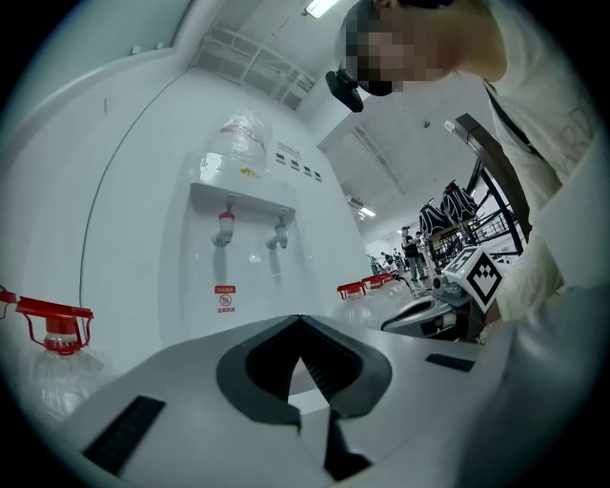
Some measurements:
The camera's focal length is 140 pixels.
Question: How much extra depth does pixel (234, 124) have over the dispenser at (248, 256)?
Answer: 5.6 in

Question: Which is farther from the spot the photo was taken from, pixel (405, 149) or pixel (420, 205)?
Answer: pixel (420, 205)

